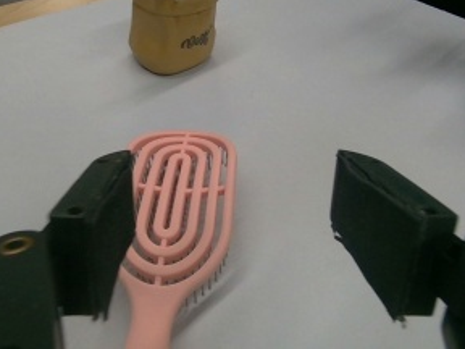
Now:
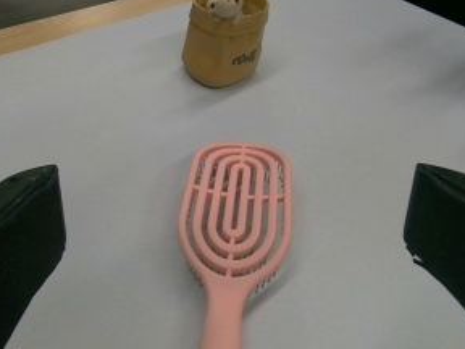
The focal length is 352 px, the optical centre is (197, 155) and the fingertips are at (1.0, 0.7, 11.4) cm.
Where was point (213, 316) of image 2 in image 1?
[136, 334]
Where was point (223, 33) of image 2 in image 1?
[167, 11]
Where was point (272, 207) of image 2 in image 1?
[211, 201]
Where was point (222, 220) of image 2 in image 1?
[153, 219]
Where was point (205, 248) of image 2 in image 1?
[132, 252]
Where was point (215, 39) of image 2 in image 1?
[159, 19]
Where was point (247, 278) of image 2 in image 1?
[179, 286]
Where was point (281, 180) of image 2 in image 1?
[225, 170]
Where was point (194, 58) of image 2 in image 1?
[140, 43]
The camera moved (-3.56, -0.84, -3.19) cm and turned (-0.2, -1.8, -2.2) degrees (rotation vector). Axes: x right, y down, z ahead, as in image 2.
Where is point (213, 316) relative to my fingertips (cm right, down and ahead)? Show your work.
In image 1: (136, 334)
Lens distortion: small
Without the rotation = (136, 334) rotated by (0.2, 1.8, 2.2) degrees = (141, 329)
Shift in x = 141 − 213 = -72 px
Pixels from centre = 141 − 197 = -56 px
Depth = (focal length × move right − pixels from centre × move ahead) ÷ shift = (352 × (-3.56) − (-56) × (-3.19)) ÷ (-72) = (-1253.12 − 178.64) ÷ (-72) = -1431.76 ÷ (-72) = 19.9 cm
Right of the camera = (x − centre x) × depth ÷ focal length = (213 − 197) × 19.9 ÷ 352 = 0.9 cm
Down from the camera = (y − centre y) × depth ÷ focal length = (316 − 155) × 19.9 ÷ 352 = 9.1 cm
From the fingertips = (right, down, depth) − fingertips = (0.9, 9.1, 19.9) − (1.0, 0.7, 11.4) = (-0.1, 8.4, 8.5) cm
Between the fingers? no
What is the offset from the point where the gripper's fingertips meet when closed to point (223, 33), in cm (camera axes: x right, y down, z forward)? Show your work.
In image 1: (167, 11)
Lens distortion: small
Without the rotation = (167, 11) rotated by (0.2, 1.8, 2.2) degrees = (184, 9)
Shift in x = 184 − 223 = -39 px
Pixels from centre = 184 − 197 = -13 px
Depth = (focal length × move right − pixels from centre × move ahead) ÷ shift = (352 × (-3.56) − (-13) × (-3.19)) ÷ (-39) = (-1253.12 − 41.47) ÷ (-39) = -1294.59 ÷ (-39) = 33.2 cm
Right of the camera = (x − centre x) × depth ÷ focal length = (223 − 197) × 33.2 ÷ 352 = 2.5 cm
Down from the camera = (y − centre y) × depth ÷ focal length = (33 − 155) × 33.2 ÷ 352 = -11.5 cm
From the fingertips = (right, down, depth) − fingertips = (2.5, -11.5, 33.2) − (1.0, 0.7, 11.4) = (1.5, -12.2, 21.8) cm
Between the fingers? no
